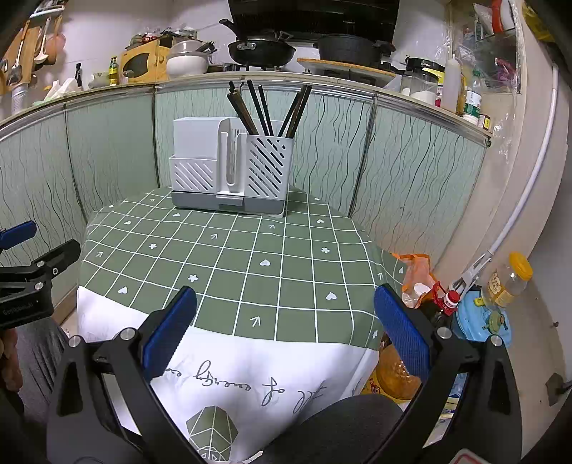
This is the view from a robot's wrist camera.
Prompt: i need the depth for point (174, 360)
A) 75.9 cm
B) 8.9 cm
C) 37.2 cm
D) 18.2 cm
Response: D

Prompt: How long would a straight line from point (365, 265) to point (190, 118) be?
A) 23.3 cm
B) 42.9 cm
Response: B

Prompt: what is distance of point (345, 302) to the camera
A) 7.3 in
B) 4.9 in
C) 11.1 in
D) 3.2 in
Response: C

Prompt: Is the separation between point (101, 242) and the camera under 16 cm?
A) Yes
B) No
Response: B

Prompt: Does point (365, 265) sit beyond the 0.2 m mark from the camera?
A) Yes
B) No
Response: A

